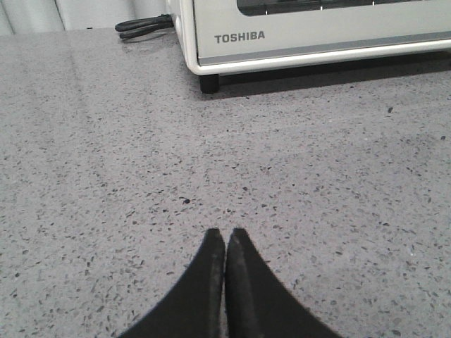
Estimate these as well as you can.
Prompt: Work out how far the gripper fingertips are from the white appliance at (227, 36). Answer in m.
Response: 0.210

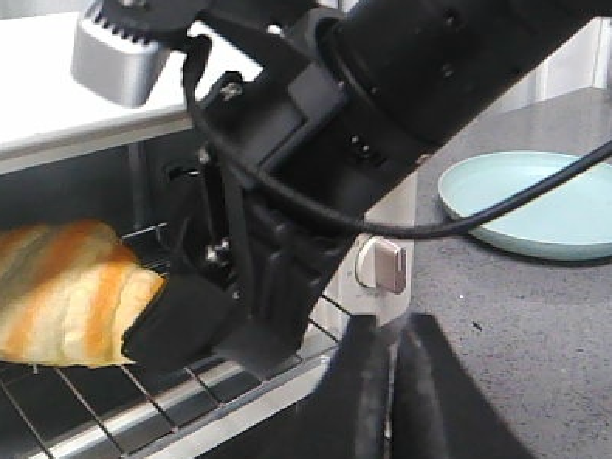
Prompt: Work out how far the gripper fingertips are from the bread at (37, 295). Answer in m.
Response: 0.286

